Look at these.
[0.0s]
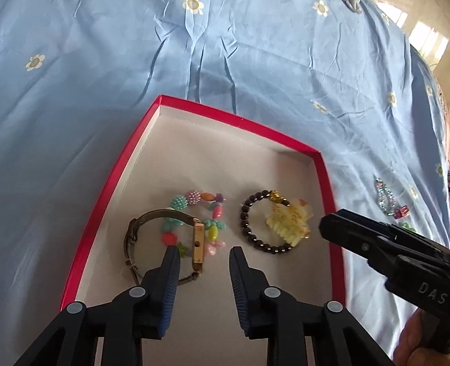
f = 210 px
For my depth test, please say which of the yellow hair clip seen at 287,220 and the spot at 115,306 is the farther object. the yellow hair clip seen at 287,220
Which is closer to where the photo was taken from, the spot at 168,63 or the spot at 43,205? the spot at 43,205
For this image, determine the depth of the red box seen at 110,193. 14.1 cm
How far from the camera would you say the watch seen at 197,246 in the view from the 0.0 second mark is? 13.4 cm
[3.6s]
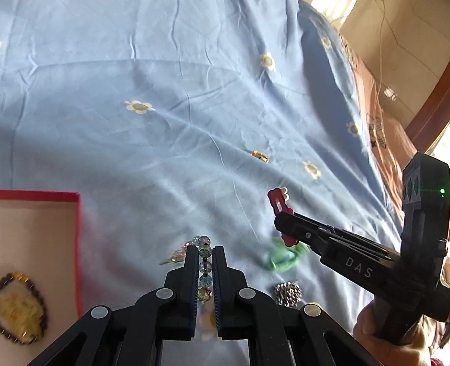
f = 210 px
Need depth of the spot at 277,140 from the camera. 41.4 cm
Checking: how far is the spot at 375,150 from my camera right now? 79.2 cm
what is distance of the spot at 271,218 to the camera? 26.6 cm
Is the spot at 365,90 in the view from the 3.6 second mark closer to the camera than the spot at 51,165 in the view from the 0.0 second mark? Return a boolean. false
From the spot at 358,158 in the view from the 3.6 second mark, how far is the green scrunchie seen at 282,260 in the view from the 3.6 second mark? 47.7 cm
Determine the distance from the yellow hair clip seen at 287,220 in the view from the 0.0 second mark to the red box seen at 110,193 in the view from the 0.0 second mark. 14.5 cm
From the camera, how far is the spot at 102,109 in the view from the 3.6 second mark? 26.2 cm
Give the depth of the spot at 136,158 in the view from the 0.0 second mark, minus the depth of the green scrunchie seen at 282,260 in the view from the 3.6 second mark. -4.2 cm
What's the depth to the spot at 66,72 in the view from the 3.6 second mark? 24.8 cm
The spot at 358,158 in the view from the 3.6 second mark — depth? 53.3 cm
